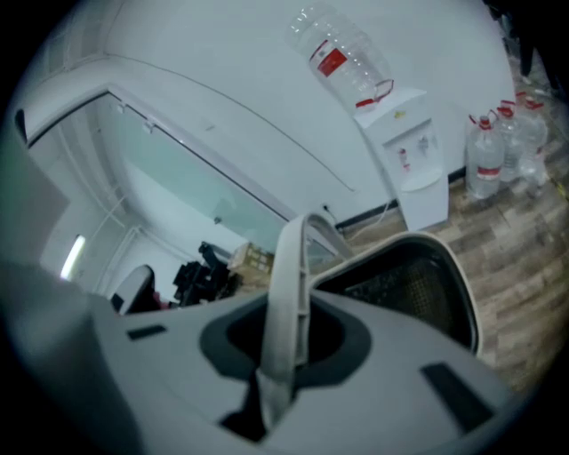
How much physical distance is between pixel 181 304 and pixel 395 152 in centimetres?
309.4

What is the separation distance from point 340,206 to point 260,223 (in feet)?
2.182

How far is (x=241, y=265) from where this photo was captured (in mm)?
1778

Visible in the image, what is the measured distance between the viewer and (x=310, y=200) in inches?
42.22

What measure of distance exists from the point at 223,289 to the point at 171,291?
2179mm

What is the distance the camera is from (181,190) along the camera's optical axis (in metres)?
1.047

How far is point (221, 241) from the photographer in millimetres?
2381

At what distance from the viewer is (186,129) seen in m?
0.603

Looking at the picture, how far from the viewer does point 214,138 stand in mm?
735

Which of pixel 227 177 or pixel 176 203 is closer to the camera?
pixel 227 177

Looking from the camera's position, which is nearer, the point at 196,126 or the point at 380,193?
the point at 196,126

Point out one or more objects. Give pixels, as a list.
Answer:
- white hoop handle (289, 292)

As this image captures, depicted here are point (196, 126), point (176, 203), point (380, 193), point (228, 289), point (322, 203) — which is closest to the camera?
point (196, 126)

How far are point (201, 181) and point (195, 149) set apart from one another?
0.281 meters

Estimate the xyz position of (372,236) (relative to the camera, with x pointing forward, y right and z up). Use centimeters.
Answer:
(100.2, 71.2, -9.6)

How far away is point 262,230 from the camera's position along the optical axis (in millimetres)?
1229

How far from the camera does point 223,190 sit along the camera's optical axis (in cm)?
85.7

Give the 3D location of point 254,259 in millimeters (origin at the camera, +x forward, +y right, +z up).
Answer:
(1858, -450, -497)
